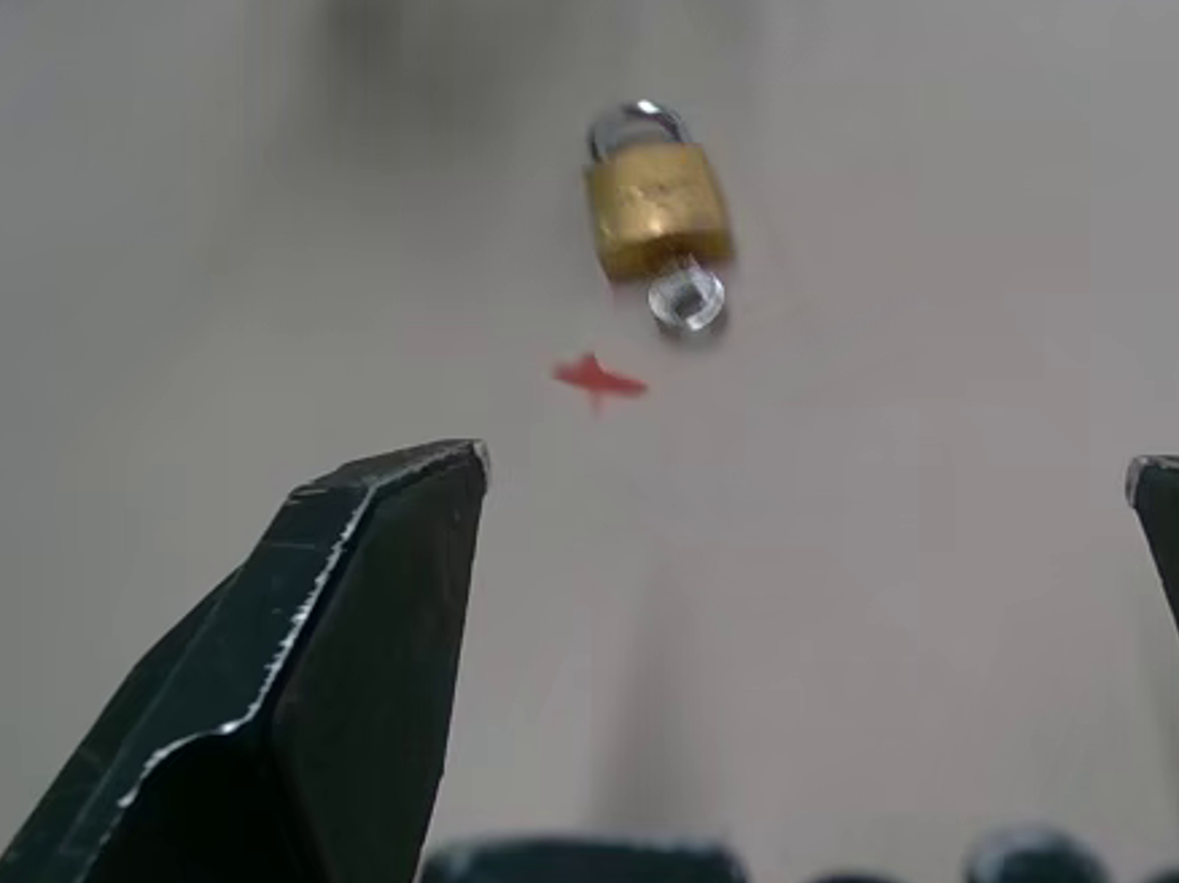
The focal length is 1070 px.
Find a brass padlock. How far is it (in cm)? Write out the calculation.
Position in the image: (658, 208)
Edges: (591, 202), (712, 175)
Size in pixels = sqrt((712 - 591)^2 + (202 - 175)^2) = 124 px
Actual size: about 2.3 cm
Depth = focal length * actual size / size in pixels = 1070 * 2.3 / 124 = 19.8 cm
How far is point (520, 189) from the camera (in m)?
0.220
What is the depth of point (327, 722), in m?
0.063
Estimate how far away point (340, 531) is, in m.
0.071
